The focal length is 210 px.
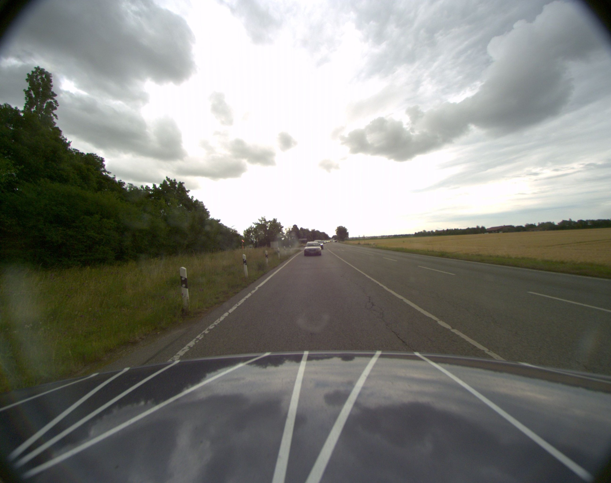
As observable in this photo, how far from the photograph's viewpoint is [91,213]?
43.8 ft

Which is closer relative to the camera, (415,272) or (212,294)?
(212,294)

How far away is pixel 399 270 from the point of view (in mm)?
11247

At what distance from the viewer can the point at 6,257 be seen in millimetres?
9945

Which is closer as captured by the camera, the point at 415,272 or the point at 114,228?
the point at 415,272

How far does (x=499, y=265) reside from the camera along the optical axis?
11.6 metres

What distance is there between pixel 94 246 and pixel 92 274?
2802mm

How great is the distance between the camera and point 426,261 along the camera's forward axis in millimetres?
14740

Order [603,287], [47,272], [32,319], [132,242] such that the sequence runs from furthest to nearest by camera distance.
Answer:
[132,242]
[47,272]
[603,287]
[32,319]

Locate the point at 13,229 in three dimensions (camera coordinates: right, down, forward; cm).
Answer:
(-1438, -69, 1054)

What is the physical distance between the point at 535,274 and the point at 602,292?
9.66 feet

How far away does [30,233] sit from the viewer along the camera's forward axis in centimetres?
1046

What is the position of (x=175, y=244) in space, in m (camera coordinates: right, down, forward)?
(-12.59, 0.10, 20.55)

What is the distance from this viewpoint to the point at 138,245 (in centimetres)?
1513

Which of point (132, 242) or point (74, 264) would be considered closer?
point (74, 264)

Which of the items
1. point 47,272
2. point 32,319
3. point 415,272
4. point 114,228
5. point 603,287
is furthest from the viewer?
point 114,228

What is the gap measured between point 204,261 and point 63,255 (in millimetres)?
7345

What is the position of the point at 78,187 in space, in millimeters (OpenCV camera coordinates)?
(-21284, -5234, 20013)

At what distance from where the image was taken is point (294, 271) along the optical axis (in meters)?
11.8

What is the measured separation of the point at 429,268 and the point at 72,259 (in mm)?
20166

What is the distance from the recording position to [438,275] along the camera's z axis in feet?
30.5

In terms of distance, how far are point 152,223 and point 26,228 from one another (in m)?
6.33

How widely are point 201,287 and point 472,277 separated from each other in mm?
10714
